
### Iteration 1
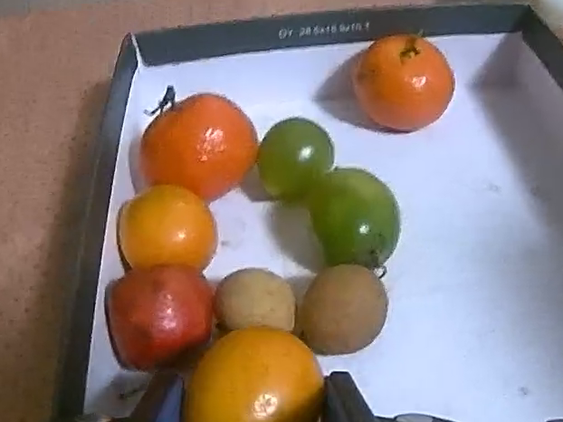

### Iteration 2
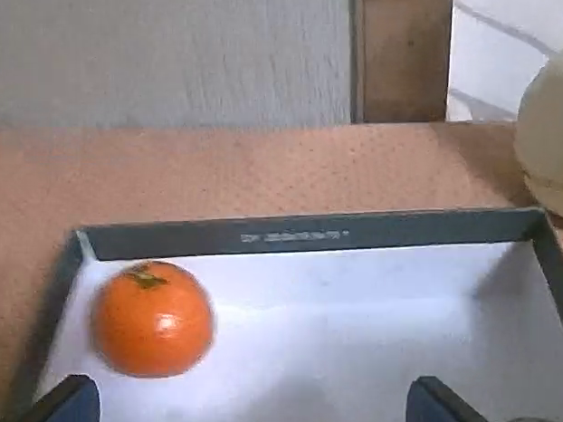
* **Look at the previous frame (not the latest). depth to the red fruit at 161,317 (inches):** 7
